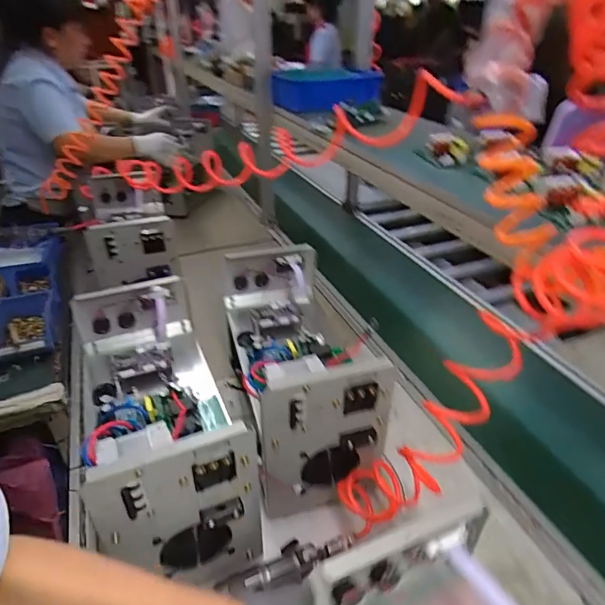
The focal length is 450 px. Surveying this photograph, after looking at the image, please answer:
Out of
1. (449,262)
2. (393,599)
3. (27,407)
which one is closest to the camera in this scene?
(393,599)

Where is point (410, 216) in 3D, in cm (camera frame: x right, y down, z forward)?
(38.9, -31.1, 162.3)

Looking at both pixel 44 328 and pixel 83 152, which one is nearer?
pixel 44 328

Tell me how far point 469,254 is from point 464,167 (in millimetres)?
667

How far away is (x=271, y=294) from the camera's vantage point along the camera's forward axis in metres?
0.89

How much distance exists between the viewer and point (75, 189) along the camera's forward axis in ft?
4.32

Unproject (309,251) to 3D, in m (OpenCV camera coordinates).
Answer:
(0.013, -0.095, 0.841)

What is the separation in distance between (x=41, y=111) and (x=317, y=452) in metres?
1.41

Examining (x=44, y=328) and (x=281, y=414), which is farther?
(x=44, y=328)

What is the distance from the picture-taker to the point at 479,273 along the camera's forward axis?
4.466 feet

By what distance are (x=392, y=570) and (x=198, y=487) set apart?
0.22 meters

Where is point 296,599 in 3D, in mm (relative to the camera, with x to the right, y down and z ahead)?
(-5, 273, 405)

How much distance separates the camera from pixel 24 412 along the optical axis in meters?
0.83

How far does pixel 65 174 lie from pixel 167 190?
0.49 meters

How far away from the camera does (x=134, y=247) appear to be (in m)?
0.96

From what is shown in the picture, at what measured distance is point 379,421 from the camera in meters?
0.62

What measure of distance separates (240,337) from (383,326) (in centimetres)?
72.6

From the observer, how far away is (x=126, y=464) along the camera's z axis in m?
0.44

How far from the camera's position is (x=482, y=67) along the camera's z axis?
0.49m

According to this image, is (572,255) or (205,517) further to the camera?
(205,517)

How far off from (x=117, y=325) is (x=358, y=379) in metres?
0.41

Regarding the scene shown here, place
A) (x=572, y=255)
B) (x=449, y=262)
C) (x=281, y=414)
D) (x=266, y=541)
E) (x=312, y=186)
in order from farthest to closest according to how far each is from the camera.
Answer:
(x=312, y=186)
(x=449, y=262)
(x=266, y=541)
(x=281, y=414)
(x=572, y=255)

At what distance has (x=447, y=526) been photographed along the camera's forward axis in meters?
0.40
